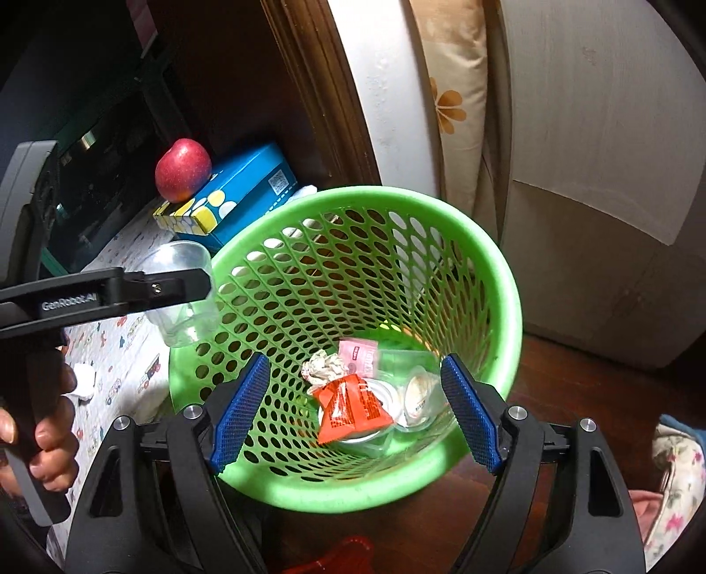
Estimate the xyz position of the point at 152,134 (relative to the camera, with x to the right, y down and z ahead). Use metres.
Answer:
(-0.684, -0.510, 0.618)

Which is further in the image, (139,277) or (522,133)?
(522,133)

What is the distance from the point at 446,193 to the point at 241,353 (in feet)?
2.019

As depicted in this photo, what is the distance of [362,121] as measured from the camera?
0.326m

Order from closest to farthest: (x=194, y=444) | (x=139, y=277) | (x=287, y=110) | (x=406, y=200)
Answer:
(x=194, y=444)
(x=139, y=277)
(x=406, y=200)
(x=287, y=110)

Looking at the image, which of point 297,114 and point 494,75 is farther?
point 494,75

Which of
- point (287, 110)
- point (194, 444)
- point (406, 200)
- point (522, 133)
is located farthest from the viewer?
point (522, 133)

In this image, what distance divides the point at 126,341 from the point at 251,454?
0.334 metres

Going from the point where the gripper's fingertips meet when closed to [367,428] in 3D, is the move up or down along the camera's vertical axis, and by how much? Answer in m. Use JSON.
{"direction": "down", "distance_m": 0.120}

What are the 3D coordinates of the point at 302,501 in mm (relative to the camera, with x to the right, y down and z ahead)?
(-26, 107, 101)

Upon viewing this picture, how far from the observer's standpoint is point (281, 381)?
12.79 inches

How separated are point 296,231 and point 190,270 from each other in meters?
0.162

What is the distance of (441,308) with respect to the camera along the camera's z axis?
27.8 cm

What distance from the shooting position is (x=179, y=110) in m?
0.627

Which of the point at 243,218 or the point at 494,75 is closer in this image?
the point at 243,218

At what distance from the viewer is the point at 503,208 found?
2.291ft

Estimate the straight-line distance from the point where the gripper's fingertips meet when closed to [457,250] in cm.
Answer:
12.9

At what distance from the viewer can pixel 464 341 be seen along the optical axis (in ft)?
0.759

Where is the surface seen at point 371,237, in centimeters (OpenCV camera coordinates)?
(1.7, -5.0, 28.3)

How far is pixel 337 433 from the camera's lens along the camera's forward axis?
268mm

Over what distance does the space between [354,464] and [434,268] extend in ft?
0.692

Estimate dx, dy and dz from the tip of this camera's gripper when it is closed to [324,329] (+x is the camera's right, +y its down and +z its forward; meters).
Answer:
(-0.045, 0.026, 0.248)

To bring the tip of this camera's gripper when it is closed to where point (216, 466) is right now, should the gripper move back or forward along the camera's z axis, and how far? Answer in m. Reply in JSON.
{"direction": "back", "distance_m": 0.071}

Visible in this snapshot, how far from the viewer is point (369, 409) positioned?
283 millimetres

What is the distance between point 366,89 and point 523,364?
790 millimetres

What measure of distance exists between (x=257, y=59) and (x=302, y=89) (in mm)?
77

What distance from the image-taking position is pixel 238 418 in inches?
3.14
